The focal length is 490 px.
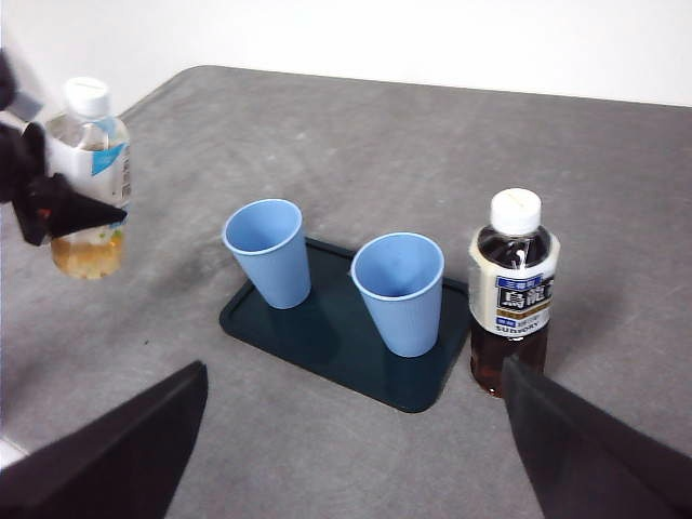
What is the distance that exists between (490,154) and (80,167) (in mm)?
514

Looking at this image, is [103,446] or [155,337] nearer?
[103,446]

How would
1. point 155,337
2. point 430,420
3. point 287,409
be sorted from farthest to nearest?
point 155,337 > point 287,409 > point 430,420

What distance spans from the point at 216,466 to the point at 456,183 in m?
0.451

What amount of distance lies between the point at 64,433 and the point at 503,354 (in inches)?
17.28

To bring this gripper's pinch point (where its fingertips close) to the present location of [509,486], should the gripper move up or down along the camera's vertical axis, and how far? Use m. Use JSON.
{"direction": "down", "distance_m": 0.155}

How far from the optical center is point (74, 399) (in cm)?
52.4

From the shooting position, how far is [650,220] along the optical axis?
0.562 metres

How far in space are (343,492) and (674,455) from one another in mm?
380

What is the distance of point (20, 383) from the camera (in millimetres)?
550

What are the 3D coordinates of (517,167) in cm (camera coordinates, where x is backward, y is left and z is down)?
(-66.6, -22.2, -12.4)

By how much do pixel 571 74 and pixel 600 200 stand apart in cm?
25.1

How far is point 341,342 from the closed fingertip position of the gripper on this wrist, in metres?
0.393

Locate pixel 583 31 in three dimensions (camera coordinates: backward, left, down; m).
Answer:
(-0.688, -0.321, -0.318)

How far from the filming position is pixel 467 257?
1.867 ft

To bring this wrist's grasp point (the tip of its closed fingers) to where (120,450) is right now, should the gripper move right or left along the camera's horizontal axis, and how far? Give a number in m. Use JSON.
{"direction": "left", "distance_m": 0.041}

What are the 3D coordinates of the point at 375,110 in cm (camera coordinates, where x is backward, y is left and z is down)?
(-82.6, -3.6, -24.9)

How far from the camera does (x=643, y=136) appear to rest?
2.177 ft

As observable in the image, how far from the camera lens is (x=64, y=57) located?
1266mm

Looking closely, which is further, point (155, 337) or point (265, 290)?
point (155, 337)

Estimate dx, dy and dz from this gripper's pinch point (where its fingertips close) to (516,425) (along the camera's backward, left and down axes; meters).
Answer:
(0.011, -0.036, 0.009)

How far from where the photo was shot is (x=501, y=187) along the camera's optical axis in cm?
64.3

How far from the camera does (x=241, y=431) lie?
0.466 meters

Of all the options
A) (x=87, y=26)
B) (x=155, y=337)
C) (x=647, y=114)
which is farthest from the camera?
(x=87, y=26)

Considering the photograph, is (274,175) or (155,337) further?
(274,175)

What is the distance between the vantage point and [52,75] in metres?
1.346

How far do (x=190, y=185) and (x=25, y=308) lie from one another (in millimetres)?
279
